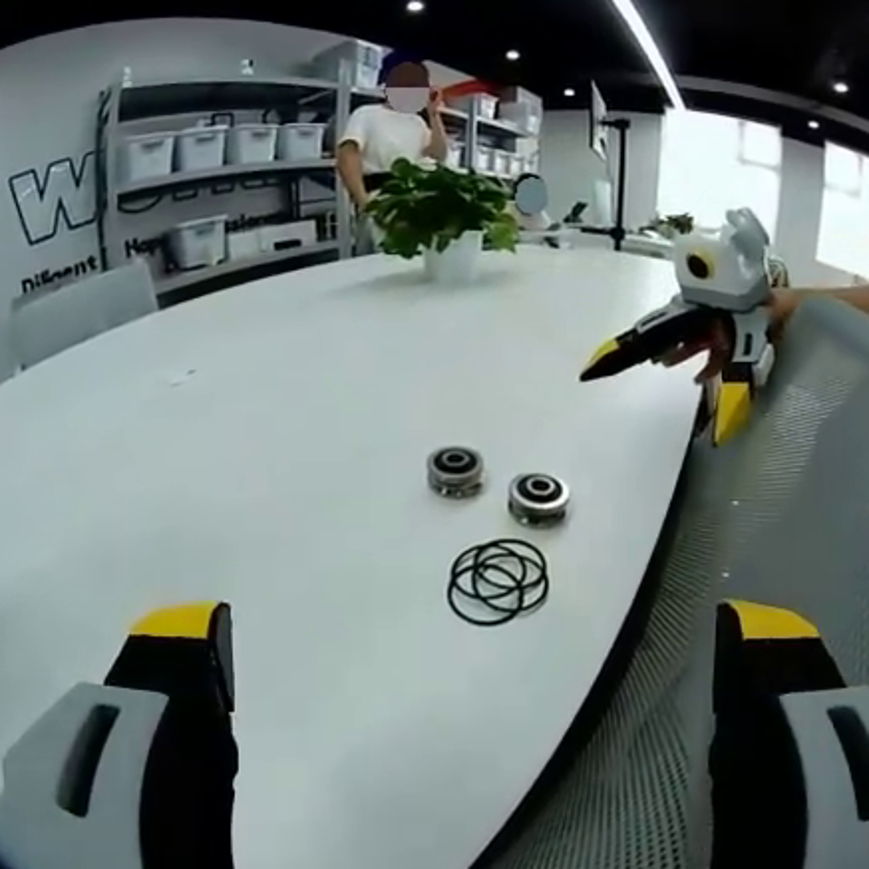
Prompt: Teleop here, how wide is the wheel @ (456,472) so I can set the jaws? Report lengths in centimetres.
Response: approx. 3.8 centimetres

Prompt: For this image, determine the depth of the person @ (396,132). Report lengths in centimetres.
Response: approx. 153.2 centimetres

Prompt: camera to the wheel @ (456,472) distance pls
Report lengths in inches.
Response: approx. 11.7 inches

